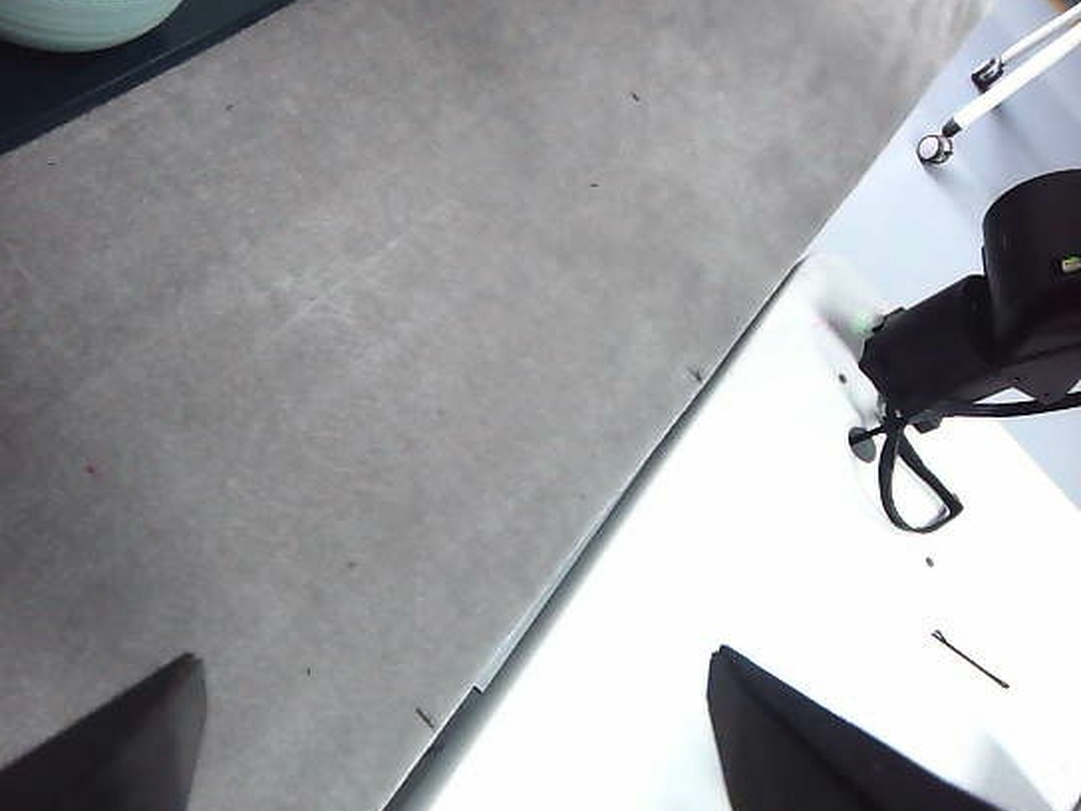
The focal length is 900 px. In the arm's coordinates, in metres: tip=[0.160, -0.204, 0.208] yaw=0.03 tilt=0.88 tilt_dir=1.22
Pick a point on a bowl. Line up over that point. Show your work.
Bowl: at (36, 14)
Spot straight below the gripper: (214, 791)
Offset right in the picture: about -0.092 m
Offset up in the picture: about 0.226 m
Picture right, in the arm's axes = (cos(yaw), sin(yaw)) = (cos(0.03), sin(0.03)) = (1.000, 0.030)
Picture up, in the arm's axes = (-sin(yaw), cos(yaw)) = (-0.030, 1.000)
Move = offset right * picture right + offset up * picture up = -0.092 * (1.000, 0.030) + 0.226 * (-0.030, 1.000) = (-0.099, 0.223) m
Target = tip + move = (0.160, -0.204) + (-0.099, 0.223) = (0.061, 0.019) m
Distance to move = sqrt((-0.099)^2 + 0.223^2) = 0.244 m
Lined up before the move (within 0.02 m)? 0.244 >= 0.02, so no
